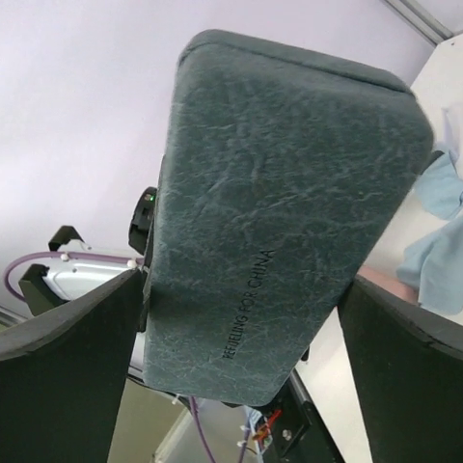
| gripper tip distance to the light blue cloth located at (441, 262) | 40.7 cm. |
